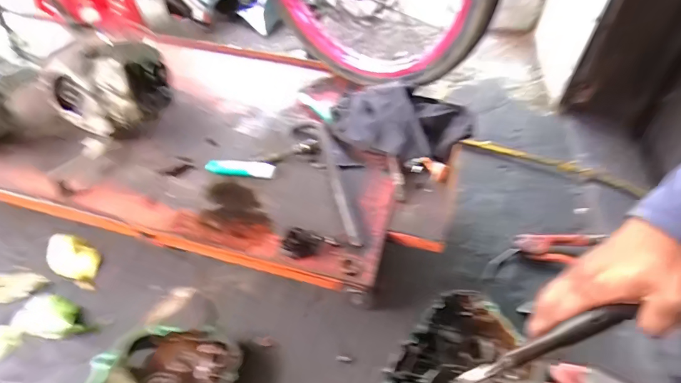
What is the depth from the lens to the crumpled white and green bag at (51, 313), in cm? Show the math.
Edges: (17, 311), (92, 329)
Physical size across the view ≈ 12.5 cm
Apparent size = √((92 − 17)² + (329 − 311)²) = 77 px
Focal length ≈ 390 px
Distance = focal length × physical size / apparent size = 390 × 12.5 / 77 = 63.3 cm
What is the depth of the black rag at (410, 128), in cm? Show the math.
Edges: (341, 97), (470, 137)
Physical size across the view ≈ 25.6 cm
Apparent size = √((470 − 341)² + (137 − 97)²) = 135 px
Distance = focal length × physical size / apparent size = 390 × 25.6 / 135 = 74.0 cm
